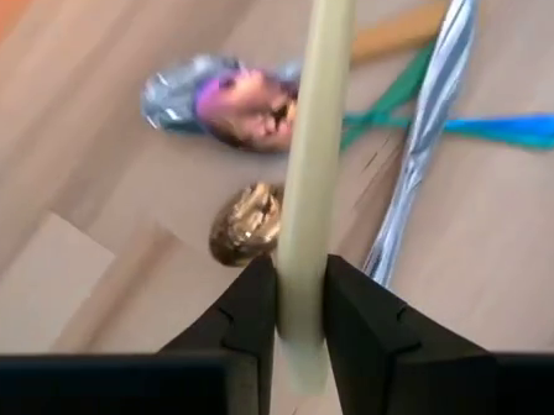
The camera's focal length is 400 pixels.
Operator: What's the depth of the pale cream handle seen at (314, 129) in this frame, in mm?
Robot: 90 mm, roughly.
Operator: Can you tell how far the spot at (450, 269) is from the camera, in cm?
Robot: Roughly 22.0 cm.
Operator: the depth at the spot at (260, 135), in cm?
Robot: Somewhere near 19.4 cm.
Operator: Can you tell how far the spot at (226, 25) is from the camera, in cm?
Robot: About 21.7 cm.
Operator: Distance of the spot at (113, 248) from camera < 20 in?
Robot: yes
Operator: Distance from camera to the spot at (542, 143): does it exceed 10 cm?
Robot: yes
